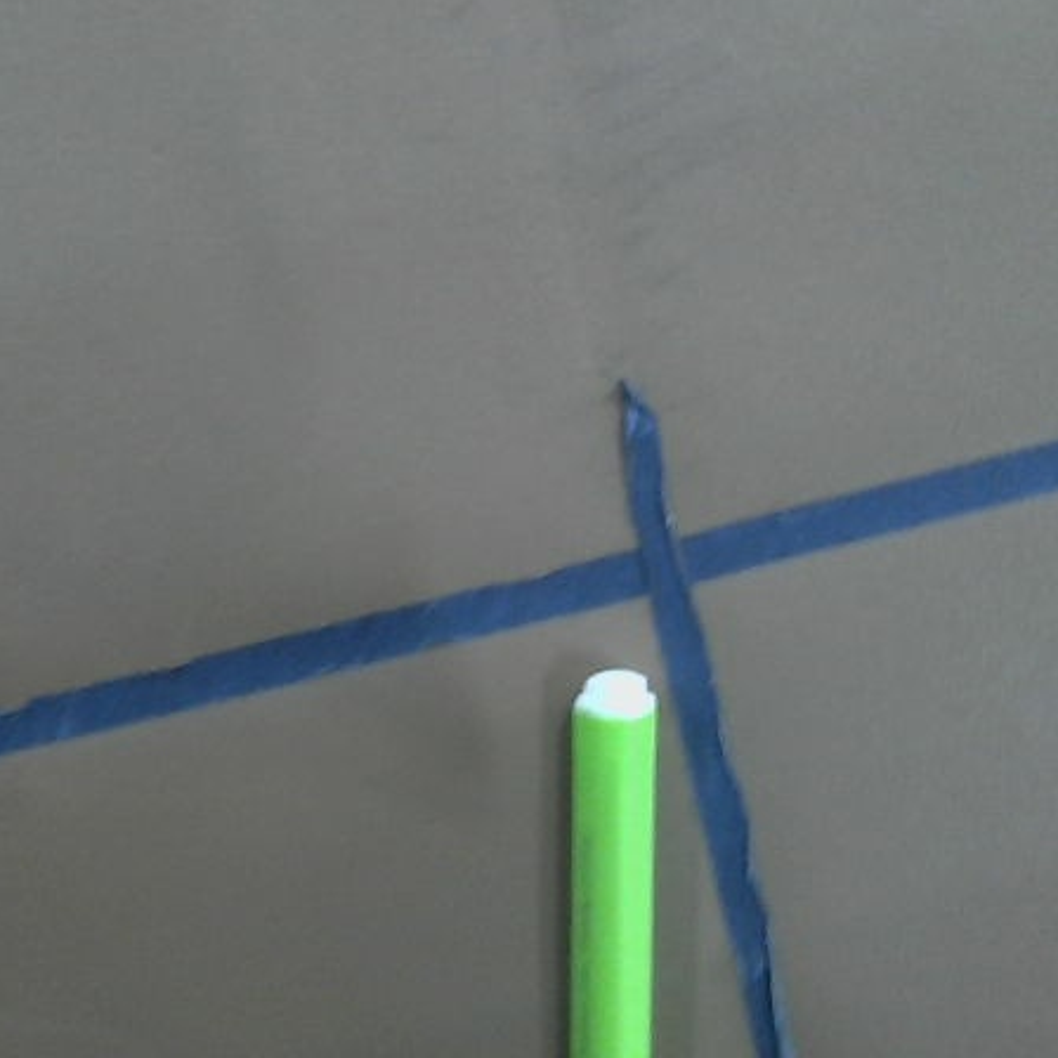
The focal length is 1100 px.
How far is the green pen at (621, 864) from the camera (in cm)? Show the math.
Actual size: about 1.6 cm
Edge pixels: (573, 864), (653, 864)
Apparent size = 653 - 573 = 80 px
Depth = focal length * actual size / apparent size = 1100 * 1.6 / 80 = 22.0 cm
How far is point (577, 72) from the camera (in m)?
0.221
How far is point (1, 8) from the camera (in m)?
0.219
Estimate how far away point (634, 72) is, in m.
0.221
